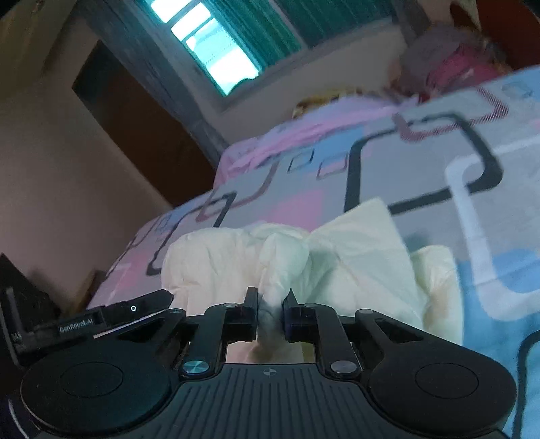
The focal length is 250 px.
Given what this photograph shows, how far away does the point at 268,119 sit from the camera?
6.032 feet

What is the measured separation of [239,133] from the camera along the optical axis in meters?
1.97

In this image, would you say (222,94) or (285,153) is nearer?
(285,153)

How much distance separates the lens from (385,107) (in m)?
0.61

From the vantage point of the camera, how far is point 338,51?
1.37 meters

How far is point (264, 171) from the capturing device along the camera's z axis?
0.62 meters

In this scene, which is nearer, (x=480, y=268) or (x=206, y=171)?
(x=480, y=268)

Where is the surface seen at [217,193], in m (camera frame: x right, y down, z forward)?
(-0.157, -0.114, 0.702)

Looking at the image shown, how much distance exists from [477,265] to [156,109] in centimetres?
229.5

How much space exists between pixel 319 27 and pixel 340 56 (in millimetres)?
260

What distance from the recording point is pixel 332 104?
77.1cm

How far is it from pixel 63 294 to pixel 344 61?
297.4 cm

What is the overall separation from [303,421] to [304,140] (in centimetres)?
75.0

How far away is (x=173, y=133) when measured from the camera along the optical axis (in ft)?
6.43

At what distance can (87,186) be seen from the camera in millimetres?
1953

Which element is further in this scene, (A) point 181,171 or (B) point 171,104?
(A) point 181,171

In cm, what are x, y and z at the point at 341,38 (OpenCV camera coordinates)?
(47.4, -133.3, 129.4)
